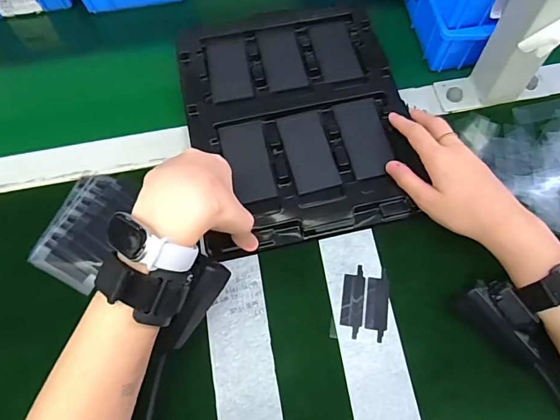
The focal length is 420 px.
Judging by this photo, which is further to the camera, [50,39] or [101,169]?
[50,39]

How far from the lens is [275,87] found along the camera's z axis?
17.65 inches

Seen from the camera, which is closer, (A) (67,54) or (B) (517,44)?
(B) (517,44)

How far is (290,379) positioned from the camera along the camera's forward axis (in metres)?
0.345

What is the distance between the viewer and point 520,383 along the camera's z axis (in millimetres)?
332

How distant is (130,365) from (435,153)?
29.1 centimetres

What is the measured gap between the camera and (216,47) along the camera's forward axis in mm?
476

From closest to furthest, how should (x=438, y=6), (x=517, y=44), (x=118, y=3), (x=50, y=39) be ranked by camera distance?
(x=517, y=44), (x=438, y=6), (x=118, y=3), (x=50, y=39)

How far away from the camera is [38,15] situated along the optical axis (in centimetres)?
55.1

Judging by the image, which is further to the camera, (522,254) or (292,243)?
(292,243)

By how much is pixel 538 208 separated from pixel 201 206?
335mm

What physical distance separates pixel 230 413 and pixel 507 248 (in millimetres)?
256

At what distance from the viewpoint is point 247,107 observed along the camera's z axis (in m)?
0.440

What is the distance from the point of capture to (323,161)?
40.8 cm

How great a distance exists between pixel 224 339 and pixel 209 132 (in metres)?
0.201

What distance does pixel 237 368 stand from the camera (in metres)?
0.350

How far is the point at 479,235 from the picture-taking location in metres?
0.337

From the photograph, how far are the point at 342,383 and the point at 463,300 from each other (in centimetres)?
12.6

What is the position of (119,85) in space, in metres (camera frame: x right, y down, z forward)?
(-0.249, -0.194, 0.657)

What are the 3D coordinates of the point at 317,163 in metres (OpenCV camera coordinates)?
(0.037, -0.045, 0.407)

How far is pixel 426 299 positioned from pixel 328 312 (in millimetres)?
87

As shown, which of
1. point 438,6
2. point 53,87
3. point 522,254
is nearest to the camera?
point 522,254

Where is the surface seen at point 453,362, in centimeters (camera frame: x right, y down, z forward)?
(14.6, 12.7, 34.5)
